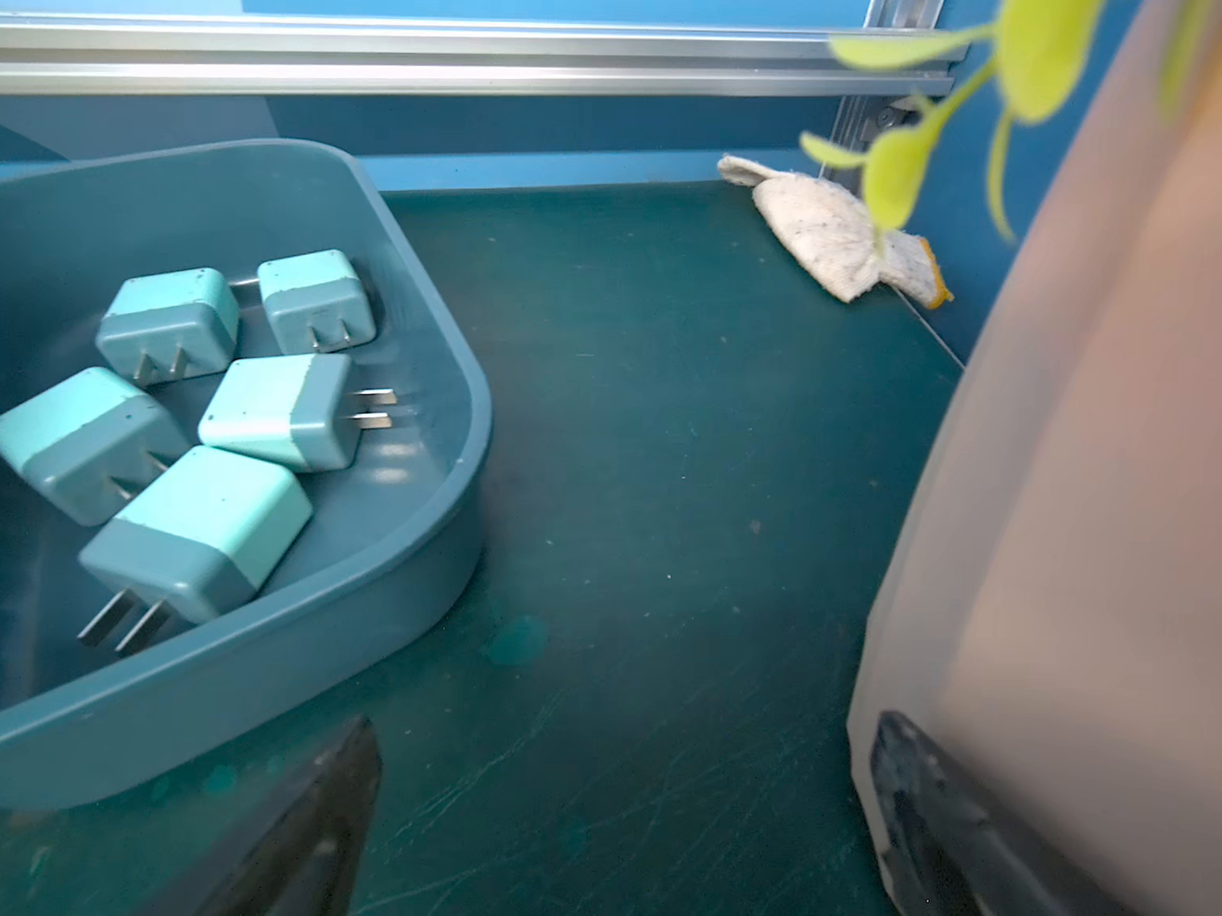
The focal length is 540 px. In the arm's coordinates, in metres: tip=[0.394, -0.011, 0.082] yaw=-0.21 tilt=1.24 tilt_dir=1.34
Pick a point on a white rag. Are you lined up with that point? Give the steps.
White rag: at (816, 217)
Spot straight below the gripper: (618, 851)
Gap right in the image ≈ 0.128 m
Gap up in the image ≈ 0.322 m
Image right, in the arm's axes = (cos(yaw), sin(yaw)) = (cos(-0.21), sin(-0.21)) = (0.978, -0.208)
Image up, in the arm's axes = (-sin(yaw), cos(yaw)) = (0.208, 0.978)
Move = gap right × image right + gap up × image up = 0.128 × (0.978, -0.208) + 0.322 × (0.208, 0.978) = (0.192, 0.288) m
Target = tip + move = (0.394, -0.011) + (0.192, 0.288) = (0.586, 0.277) m
Distance to move = √(0.192² + 0.288²) = 0.346 m
Lined up (within 0.02 m)? 0.346 ≥ 0.02, so no
